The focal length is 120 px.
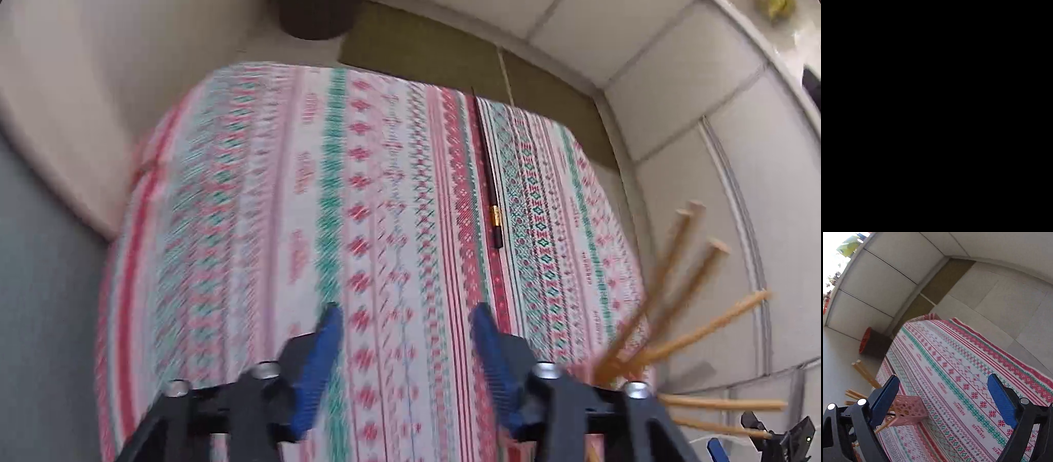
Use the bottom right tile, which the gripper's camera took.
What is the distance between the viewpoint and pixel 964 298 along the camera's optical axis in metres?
0.712

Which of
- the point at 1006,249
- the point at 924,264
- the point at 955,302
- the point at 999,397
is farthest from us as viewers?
the point at 924,264

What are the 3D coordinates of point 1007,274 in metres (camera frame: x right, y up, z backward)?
(0.403, 0.425, -0.542)

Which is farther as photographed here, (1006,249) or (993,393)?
(1006,249)

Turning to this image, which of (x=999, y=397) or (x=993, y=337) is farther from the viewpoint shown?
(x=993, y=337)

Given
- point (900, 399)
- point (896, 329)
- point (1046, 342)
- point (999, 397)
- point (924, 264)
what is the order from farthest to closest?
point (896, 329), point (924, 264), point (1046, 342), point (900, 399), point (999, 397)

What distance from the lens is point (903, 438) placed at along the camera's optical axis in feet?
1.079

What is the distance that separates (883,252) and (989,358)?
108.7 centimetres

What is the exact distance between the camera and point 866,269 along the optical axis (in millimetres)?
743

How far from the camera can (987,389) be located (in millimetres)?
221

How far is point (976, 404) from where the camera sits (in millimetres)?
226

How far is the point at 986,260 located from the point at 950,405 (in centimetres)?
86.5

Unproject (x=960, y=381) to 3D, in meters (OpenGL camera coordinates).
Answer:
(0.050, -0.078, -0.271)

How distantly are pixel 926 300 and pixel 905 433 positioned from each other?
38.63 inches

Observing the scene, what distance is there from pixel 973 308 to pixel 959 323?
347 millimetres

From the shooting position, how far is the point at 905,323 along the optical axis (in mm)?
520

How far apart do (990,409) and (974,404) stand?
3.6 centimetres

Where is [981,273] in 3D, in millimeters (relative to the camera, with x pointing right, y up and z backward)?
(288, 498, -686)

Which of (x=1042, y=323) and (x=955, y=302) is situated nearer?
(x=1042, y=323)

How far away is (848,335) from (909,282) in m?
0.816

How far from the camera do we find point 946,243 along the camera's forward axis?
2.283 feet

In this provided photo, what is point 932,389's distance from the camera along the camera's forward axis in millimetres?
318

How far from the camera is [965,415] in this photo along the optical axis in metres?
0.233
